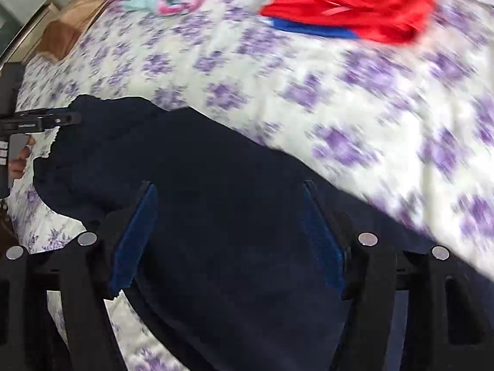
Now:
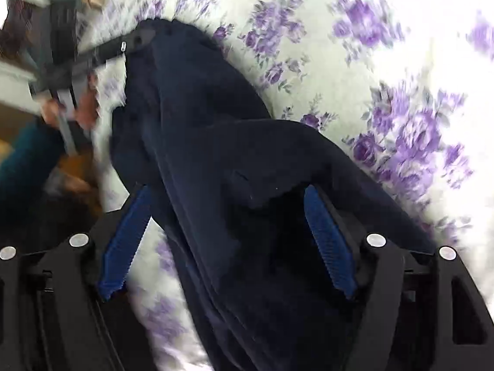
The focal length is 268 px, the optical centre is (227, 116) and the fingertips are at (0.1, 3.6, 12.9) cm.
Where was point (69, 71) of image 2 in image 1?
[17, 125]
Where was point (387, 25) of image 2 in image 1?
[237, 96]
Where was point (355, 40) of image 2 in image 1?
[218, 107]
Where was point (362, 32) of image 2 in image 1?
[222, 101]
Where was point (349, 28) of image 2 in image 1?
[215, 100]
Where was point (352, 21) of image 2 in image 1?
[216, 96]
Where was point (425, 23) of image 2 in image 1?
[259, 92]
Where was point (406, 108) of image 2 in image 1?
[248, 135]
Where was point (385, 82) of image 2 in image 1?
[235, 127]
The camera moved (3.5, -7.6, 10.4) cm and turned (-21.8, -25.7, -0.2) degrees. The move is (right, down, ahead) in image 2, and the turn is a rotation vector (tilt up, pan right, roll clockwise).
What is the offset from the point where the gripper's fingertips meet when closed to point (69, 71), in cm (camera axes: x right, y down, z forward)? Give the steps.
In image 1: (17, 125)
Lens distortion: too large to triangulate
Depth ≈ 27.9 cm
Right of the camera ≈ -19.1 cm
Down from the camera ≈ -5.5 cm
From the fingertips = (right, down, depth) − fingertips = (-19.1, -5.5, 27.9) − (0.1, 3.6, 12.9) = (-19.2, -9.1, 15.0) cm
If I closed now, would that point be between the fingertips? no
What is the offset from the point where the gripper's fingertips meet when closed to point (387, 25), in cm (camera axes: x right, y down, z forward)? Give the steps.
In image 1: (237, 96)
Lens distortion: too large to triangulate
Depth ≈ 16.0 cm
Right of the camera ≈ 11.5 cm
Down from the camera ≈ -6.5 cm
From the fingertips = (right, down, depth) − fingertips = (11.5, -6.5, 16.0) − (0.1, 3.6, 12.9) = (11.4, -10.1, 3.1) cm
If I closed now, would that point be between the fingertips? no
